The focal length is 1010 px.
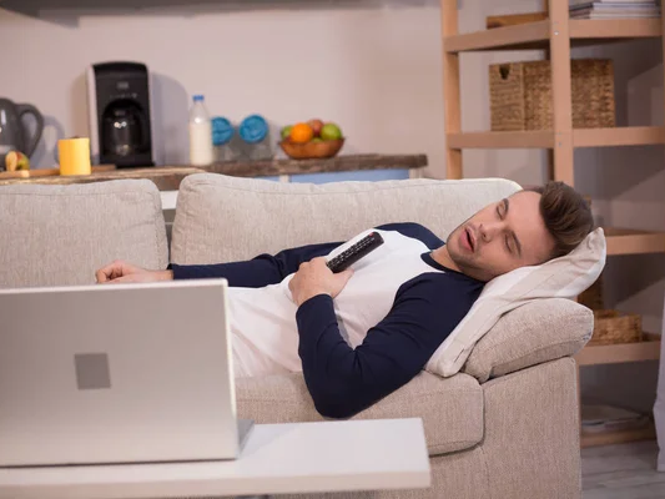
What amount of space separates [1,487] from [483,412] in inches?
42.1

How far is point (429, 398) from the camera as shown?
1.95 meters

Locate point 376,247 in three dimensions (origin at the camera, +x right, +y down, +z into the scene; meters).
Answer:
(0.09, 0.00, 2.01)

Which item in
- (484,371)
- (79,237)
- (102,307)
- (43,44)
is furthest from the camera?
(43,44)

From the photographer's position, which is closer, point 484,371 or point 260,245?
point 484,371

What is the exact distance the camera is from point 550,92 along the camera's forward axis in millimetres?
3331

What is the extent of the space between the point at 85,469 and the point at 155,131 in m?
3.10

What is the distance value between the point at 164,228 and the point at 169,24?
1866 millimetres

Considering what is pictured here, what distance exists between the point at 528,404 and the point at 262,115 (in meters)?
2.47

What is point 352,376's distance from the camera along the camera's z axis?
69.7 inches

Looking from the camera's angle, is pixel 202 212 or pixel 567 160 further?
pixel 567 160

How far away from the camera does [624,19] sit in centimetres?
320

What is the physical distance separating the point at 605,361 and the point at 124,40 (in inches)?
90.7

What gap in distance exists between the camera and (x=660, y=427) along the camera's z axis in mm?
3073

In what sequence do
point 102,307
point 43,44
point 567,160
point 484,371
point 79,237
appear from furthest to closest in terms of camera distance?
point 43,44 → point 567,160 → point 79,237 → point 484,371 → point 102,307

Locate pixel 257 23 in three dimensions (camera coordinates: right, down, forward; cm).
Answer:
(-31, -94, 422)

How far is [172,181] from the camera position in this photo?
3105 mm

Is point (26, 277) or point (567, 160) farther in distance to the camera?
point (567, 160)

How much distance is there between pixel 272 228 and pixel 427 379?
673 mm

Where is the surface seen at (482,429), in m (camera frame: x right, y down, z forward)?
(0.30, 0.36, 2.01)

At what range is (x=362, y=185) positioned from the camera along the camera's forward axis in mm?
2607

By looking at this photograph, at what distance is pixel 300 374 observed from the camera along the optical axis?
2.05 meters

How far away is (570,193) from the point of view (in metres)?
2.07
